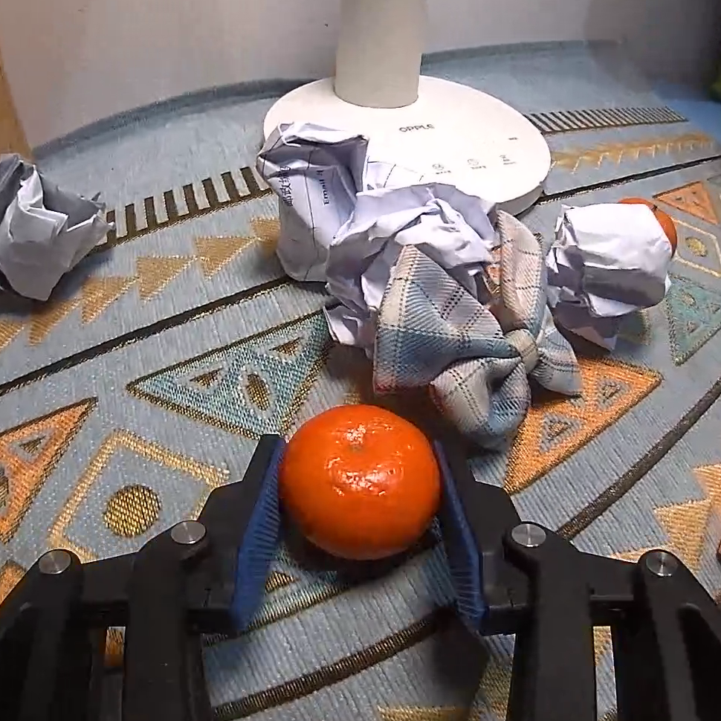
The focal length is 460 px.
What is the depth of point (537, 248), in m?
0.146
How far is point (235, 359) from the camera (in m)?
0.154
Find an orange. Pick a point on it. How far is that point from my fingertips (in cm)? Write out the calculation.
Where the fingertips would meet: at (354, 448), depth ≈ 13.1 cm
Orange: at (361, 492), depth ≈ 9.5 cm
Ahead = object depth - fingertip depth = 9.5 - 13.1 = -3.6 cm
Right of the fingertips ≈ 0.2 cm
Down from the fingertips ≈ 0.1 cm
Distance = √(ahead² + right² + down²) = √((-3.6)² + 0.2² + 0.1²) = 3.6 cm
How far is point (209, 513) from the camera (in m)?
0.085
